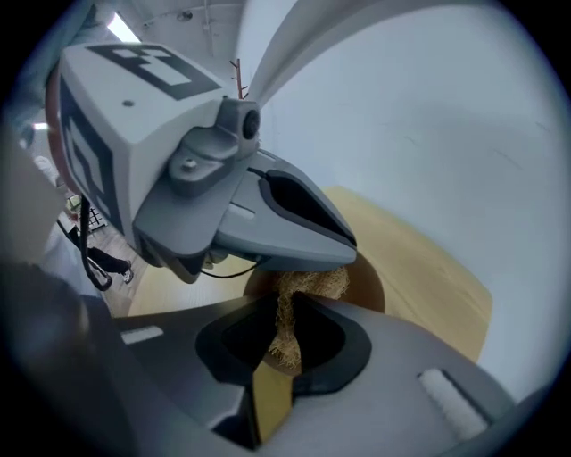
What's the z-distance of the spot at pixel (348, 310) from the camera?
Maybe 5.8 centimeters.
What distance is the spot at pixel (393, 239) from the camera at?
It's about 24.2 centimeters away.
Checking: how far is the spot at pixel (289, 326) from my camera right now?
That's 8.0 centimeters.
At what distance from the camera does the spot at pixel (306, 108) appear?
I'd estimate 54.0 centimeters.
